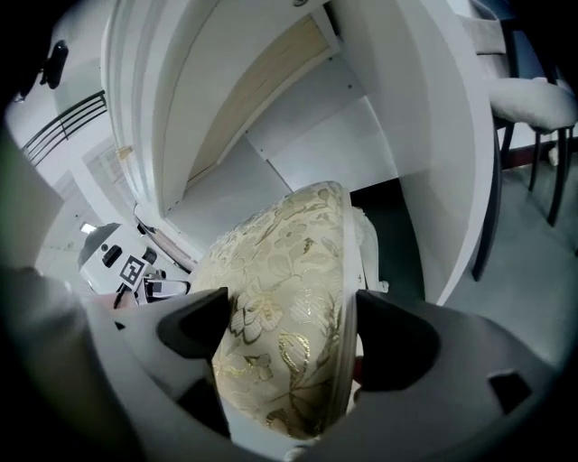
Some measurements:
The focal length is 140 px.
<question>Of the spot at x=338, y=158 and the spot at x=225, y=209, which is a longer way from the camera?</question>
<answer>the spot at x=338, y=158</answer>
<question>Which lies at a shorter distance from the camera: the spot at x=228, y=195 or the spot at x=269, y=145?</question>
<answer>the spot at x=228, y=195</answer>
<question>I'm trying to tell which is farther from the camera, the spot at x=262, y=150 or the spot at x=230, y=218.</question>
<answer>the spot at x=262, y=150</answer>
